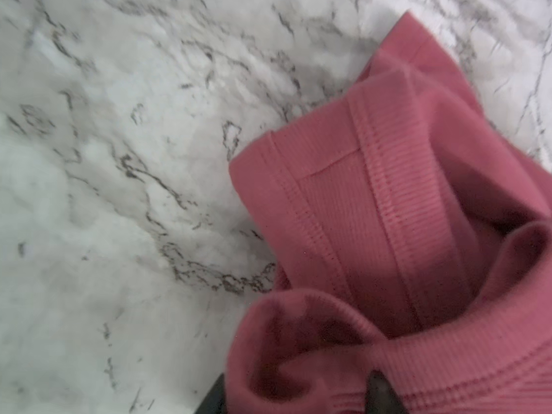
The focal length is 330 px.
### 130 mm: is pixel (369, 47) farther than that from the camera? (Y/N)
Y

### 160 mm: is pixel (235, 389) farther than that from the camera? (Y/N)
N

### 100 mm: is pixel (189, 59) farther than that from the camera? (Y/N)
Y

### 210 mm: is pixel (314, 241) farther than that from the camera? (Y/N)
N

